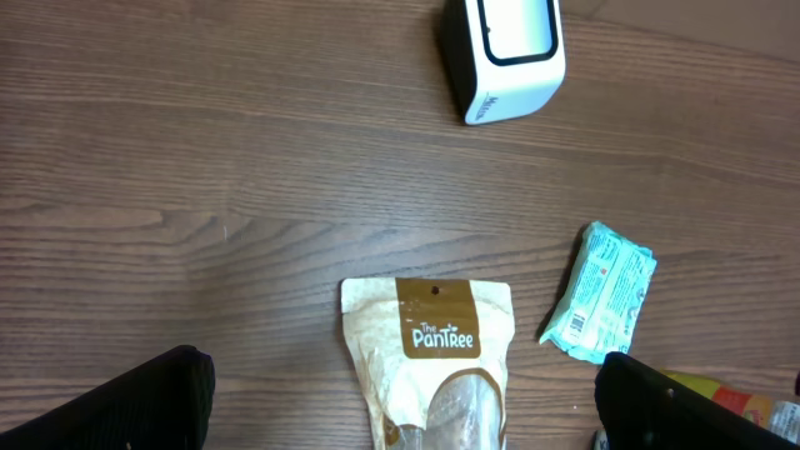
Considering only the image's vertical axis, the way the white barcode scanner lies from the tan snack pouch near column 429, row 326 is up.
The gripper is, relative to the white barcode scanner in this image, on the left.
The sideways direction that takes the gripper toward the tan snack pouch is right.
